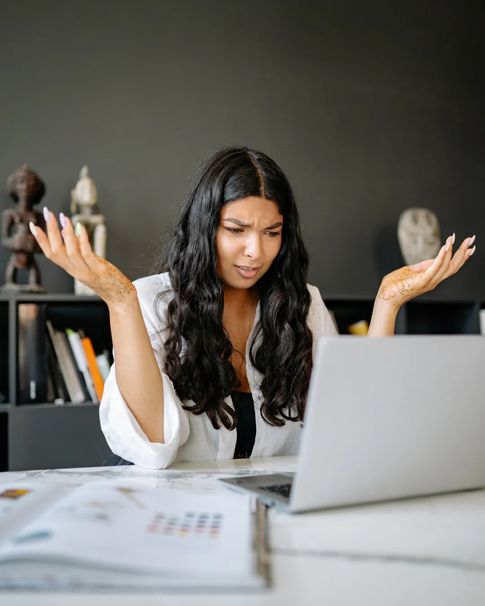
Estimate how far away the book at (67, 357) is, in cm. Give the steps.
Edges: (50, 321), (77, 403)
True size: about 31.1 cm
Apparent size = sqrt((77 - 50)^2 + (403 - 321)^2) = 86 px
Focal length: about 600 px
Depth = focal length * true size / apparent size = 600 * 31.1 / 86 = 217.0 cm
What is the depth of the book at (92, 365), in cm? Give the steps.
Edges: (82, 337), (101, 400)
True size: about 23.2 cm
Apparent size = sqrt((101 - 82)^2 + (400 - 337)^2) = 66 px
Depth = focal length * true size / apparent size = 600 * 23.2 / 66 = 210.9 cm
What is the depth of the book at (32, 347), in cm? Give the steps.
Edges: (31, 303), (32, 403)
True size: about 34.6 cm
Apparent size = sqrt((32 - 31)^2 + (403 - 303)^2) = 100 px
Depth = focal length * true size / apparent size = 600 * 34.6 / 100 = 207.6 cm
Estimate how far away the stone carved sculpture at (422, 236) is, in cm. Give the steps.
Edges: (413, 207), (413, 264)
True size: about 24.3 cm
Apparent size = 264 - 207 = 57 px
Depth = focal length * true size / apparent size = 600 * 24.3 / 57 = 255.8 cm
